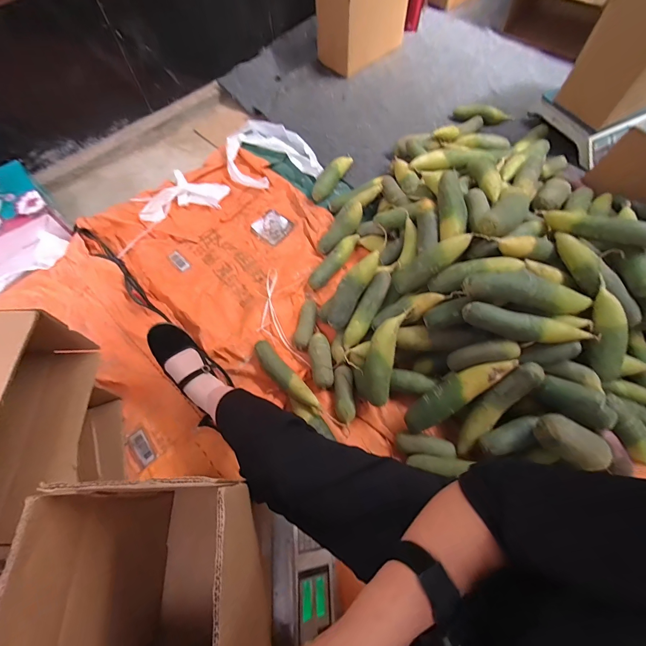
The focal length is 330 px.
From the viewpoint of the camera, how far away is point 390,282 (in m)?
0.85

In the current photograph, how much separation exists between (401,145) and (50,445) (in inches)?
49.19

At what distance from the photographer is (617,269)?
0.73m

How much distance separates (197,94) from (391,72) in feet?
2.77

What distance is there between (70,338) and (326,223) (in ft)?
2.46

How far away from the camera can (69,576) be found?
0.37 metres

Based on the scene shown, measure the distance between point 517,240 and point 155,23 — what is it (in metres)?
1.99

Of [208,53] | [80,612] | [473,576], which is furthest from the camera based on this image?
[208,53]

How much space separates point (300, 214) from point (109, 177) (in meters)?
0.75

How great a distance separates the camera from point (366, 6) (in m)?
1.43

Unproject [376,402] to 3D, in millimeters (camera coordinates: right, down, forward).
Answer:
(120, 179, 753)

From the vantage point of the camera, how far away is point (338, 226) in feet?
3.43

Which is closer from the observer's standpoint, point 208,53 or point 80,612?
point 80,612

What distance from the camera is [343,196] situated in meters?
1.11

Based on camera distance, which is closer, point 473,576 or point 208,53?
point 473,576

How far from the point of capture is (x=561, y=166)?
1136 millimetres

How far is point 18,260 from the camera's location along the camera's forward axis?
101.5 cm

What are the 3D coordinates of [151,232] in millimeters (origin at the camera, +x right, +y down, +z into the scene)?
(-562, -297, 1094)

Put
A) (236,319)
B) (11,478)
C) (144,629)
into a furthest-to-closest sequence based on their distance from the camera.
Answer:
1. (236,319)
2. (11,478)
3. (144,629)

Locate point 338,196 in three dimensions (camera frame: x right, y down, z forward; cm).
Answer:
(5.0, -42.2, 111.6)

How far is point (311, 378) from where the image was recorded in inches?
33.15

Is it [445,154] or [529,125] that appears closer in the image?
[445,154]

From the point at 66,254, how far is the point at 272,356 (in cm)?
74.1
